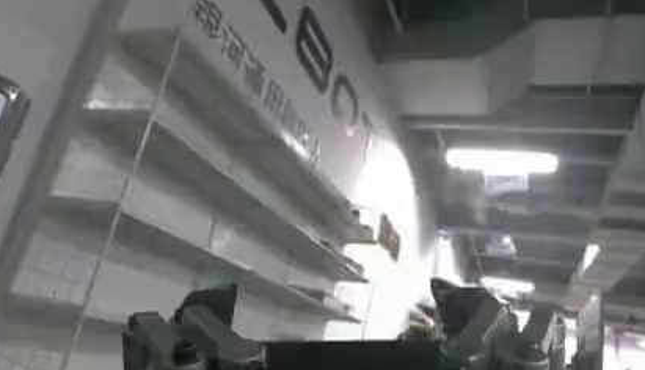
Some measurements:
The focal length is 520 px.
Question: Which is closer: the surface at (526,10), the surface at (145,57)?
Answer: The surface at (145,57)

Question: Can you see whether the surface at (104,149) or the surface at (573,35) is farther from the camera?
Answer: The surface at (573,35)

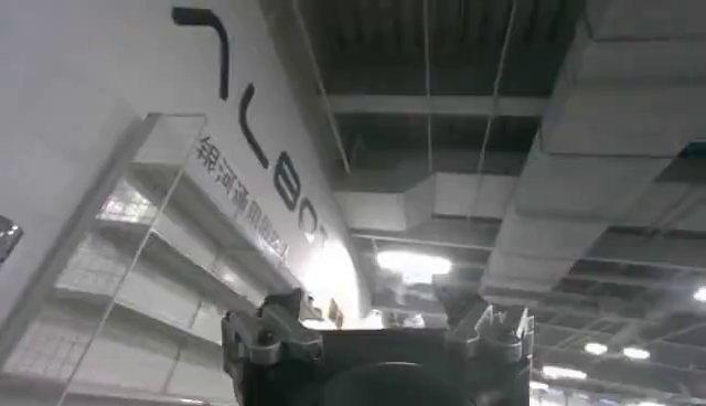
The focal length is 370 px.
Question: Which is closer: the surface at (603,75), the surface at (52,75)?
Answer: The surface at (52,75)

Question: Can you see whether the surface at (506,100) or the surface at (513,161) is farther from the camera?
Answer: The surface at (513,161)

